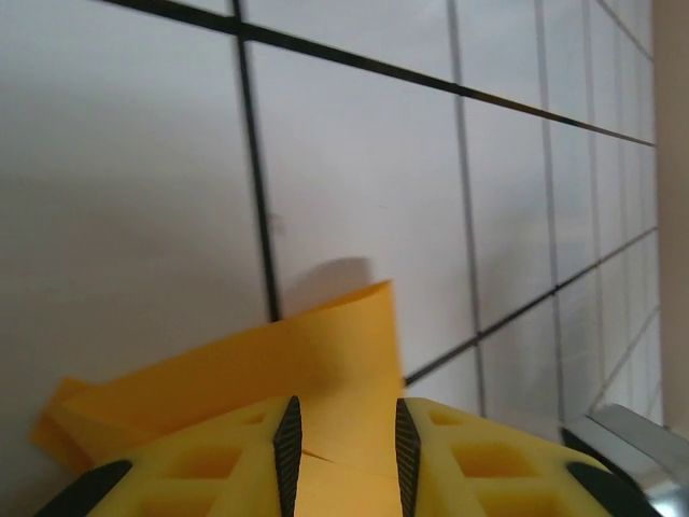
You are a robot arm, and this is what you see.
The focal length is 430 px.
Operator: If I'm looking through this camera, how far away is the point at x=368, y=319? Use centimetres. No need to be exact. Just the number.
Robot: 12
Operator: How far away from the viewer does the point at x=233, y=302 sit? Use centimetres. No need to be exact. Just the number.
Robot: 9
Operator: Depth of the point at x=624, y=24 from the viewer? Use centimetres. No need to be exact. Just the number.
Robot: 40
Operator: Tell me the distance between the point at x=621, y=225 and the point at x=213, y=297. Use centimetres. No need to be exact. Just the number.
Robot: 41
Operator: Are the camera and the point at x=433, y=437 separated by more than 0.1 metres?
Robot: No.
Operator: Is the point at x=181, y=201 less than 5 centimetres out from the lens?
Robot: No.
